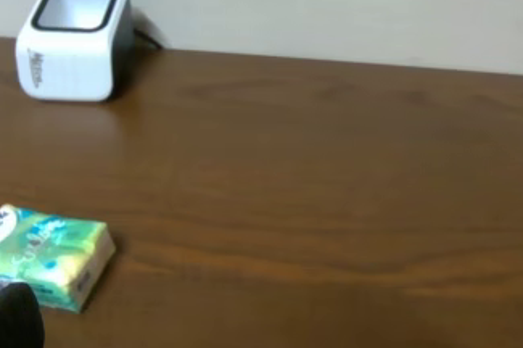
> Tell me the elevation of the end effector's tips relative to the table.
16.1 centimeters
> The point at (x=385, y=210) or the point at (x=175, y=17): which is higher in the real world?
the point at (x=175, y=17)
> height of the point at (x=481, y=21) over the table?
5.9 centimeters
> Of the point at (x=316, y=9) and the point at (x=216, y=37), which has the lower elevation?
the point at (x=216, y=37)
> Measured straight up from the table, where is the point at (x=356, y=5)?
6.8 centimeters
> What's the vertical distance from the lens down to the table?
24.1 centimeters
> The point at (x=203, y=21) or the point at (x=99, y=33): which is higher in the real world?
the point at (x=99, y=33)
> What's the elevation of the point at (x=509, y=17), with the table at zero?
6.6 centimeters
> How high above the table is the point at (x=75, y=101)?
0.0 centimeters
